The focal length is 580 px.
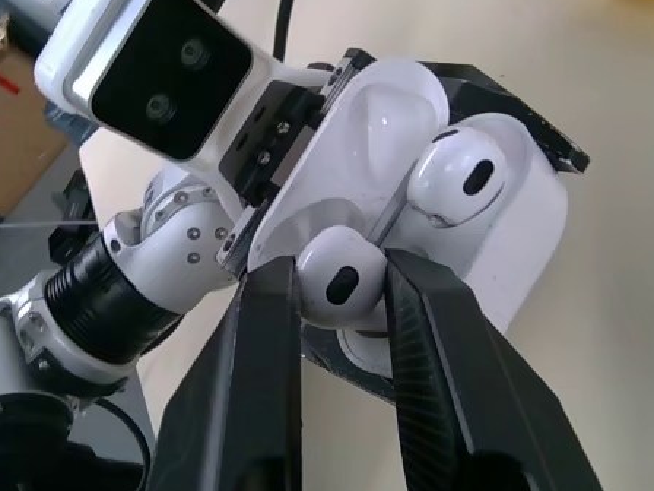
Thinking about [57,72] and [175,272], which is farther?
[175,272]

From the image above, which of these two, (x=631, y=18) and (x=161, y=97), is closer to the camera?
(x=161, y=97)

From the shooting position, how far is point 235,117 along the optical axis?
0.565ft

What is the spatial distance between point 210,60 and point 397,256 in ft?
0.296

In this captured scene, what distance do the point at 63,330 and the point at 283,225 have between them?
0.181 meters

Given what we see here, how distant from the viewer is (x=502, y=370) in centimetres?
6.7

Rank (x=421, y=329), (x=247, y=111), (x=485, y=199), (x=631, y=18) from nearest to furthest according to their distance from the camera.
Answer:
1. (x=421, y=329)
2. (x=485, y=199)
3. (x=247, y=111)
4. (x=631, y=18)

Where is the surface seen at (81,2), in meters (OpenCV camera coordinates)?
(-0.065, -0.064, 0.147)

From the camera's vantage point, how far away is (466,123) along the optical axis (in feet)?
0.402

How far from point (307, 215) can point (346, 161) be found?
0.048 feet

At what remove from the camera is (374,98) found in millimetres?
121

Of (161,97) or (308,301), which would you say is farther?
(161,97)

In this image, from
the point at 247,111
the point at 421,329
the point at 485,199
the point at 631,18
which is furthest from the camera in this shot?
the point at 631,18

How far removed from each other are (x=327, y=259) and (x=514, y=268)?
45mm

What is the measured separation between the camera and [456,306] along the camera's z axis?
2.98 inches

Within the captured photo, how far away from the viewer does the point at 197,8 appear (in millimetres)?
147

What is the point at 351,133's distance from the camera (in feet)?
0.401

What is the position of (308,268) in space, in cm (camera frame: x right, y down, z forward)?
(-0.3, 0.4, 9.6)

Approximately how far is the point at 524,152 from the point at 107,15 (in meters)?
0.107

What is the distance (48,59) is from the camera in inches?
5.93

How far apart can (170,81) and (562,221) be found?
0.104 meters

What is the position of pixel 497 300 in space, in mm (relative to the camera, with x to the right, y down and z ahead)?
(35, 11, 118)

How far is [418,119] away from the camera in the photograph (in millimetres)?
119
